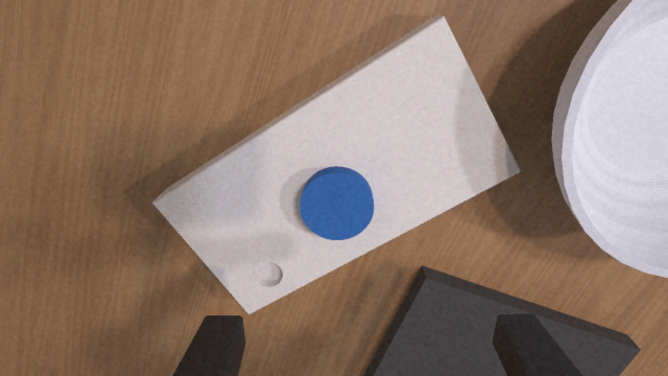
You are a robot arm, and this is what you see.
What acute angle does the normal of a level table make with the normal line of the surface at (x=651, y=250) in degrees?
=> 72 deg
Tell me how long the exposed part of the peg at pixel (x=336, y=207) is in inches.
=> 0.3 inches
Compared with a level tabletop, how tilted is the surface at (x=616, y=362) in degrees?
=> 0 deg
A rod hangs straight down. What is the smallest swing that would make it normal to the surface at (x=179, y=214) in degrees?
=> 0 deg
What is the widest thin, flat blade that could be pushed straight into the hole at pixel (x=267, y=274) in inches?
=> 0.5 inches
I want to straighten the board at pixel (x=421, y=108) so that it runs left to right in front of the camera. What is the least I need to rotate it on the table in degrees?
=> 32 deg
